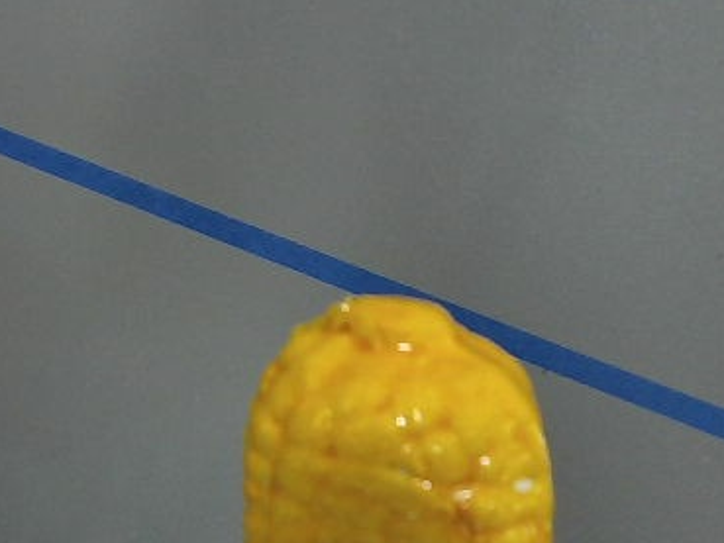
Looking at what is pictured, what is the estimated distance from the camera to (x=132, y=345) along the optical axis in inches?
13.76

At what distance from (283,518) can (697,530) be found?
0.20 meters

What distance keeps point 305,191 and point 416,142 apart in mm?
45

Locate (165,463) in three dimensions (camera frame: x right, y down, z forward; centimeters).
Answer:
(-7.6, 7.4, 35.5)

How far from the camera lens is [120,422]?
355 millimetres

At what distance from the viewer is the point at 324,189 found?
33.2 cm

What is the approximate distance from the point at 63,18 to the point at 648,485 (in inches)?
10.82

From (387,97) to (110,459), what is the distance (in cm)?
17.8

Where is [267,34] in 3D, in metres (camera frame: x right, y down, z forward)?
(-0.035, -0.087, 0.325)

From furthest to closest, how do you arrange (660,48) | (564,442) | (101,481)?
1. (101,481)
2. (564,442)
3. (660,48)

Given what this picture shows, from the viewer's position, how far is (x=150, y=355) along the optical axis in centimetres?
34.9

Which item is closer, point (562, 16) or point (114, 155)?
point (562, 16)

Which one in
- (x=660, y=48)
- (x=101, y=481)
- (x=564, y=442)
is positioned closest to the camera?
(x=660, y=48)

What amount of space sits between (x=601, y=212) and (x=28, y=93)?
0.22 meters

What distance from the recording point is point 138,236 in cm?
34.3

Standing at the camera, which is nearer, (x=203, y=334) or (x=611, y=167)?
(x=611, y=167)

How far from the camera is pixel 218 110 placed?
33.2 centimetres

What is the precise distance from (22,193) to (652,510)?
0.26m

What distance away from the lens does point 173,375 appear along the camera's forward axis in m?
0.35

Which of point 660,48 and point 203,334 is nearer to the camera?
point 660,48

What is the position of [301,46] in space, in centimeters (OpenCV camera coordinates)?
(-2.2, -8.2, 32.5)

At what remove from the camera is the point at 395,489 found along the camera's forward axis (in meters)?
0.19

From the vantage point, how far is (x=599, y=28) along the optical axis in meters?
0.31
